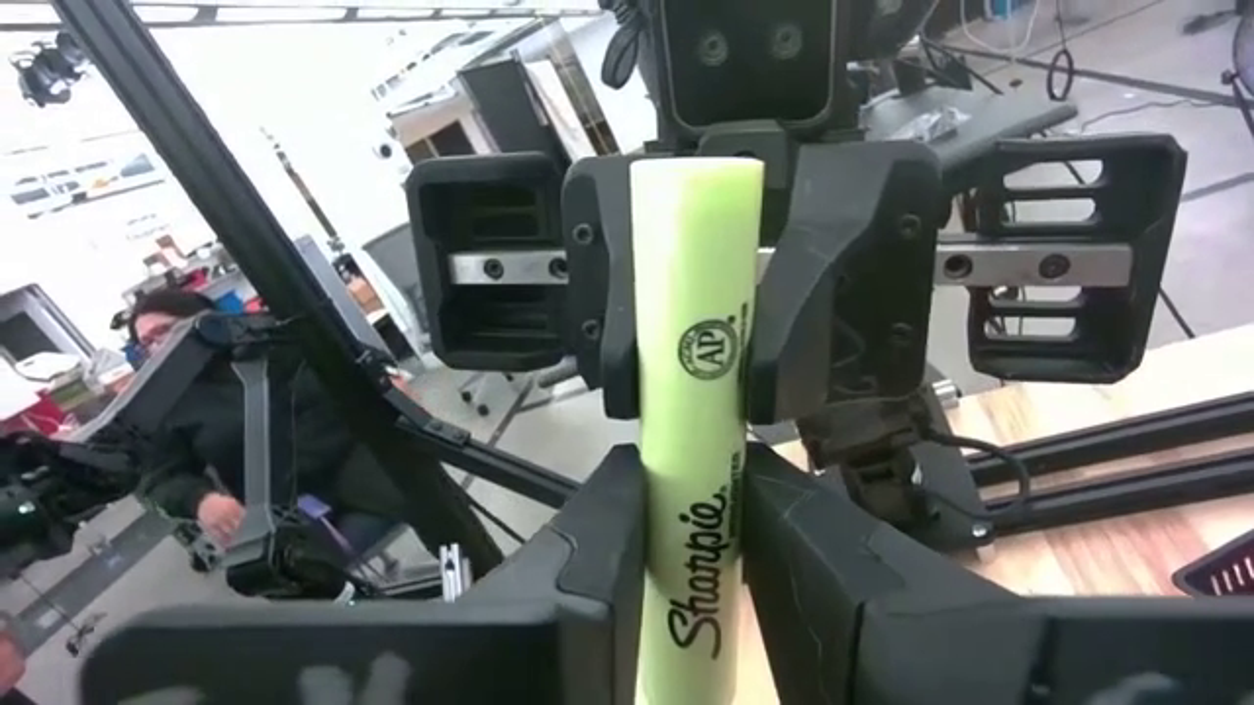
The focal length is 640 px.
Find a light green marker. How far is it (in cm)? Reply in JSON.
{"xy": [694, 194], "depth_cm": 8.1}
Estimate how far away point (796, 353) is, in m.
0.101
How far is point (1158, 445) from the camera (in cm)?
45.1
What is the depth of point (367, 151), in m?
3.962
